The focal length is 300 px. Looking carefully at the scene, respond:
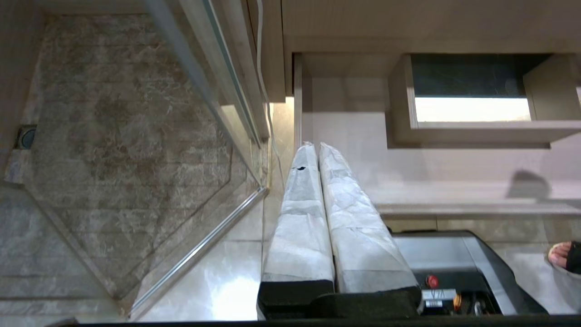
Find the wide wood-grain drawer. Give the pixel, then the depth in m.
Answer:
(431,168), 0.749 m

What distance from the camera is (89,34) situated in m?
0.968

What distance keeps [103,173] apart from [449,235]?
3.083 ft

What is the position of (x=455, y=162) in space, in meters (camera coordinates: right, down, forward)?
(0.425, -0.012, 0.761)

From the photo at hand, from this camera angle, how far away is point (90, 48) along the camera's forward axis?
95.9 centimetres

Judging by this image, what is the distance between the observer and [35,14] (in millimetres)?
934

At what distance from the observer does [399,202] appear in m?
0.701

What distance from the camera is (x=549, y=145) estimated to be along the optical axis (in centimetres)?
78.8

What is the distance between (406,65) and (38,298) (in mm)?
1085

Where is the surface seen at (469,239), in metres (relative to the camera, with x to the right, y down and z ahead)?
(0.407, 0.166, 0.670)

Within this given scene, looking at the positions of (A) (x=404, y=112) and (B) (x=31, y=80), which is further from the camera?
(B) (x=31, y=80)

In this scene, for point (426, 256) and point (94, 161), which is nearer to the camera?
point (426, 256)

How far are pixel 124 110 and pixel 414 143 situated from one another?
0.855 meters

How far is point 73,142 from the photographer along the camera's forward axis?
88.1cm

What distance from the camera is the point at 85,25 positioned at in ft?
3.194

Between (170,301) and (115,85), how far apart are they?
68.0cm

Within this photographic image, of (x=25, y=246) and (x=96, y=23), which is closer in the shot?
(x=25, y=246)

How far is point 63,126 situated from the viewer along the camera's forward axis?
892 millimetres
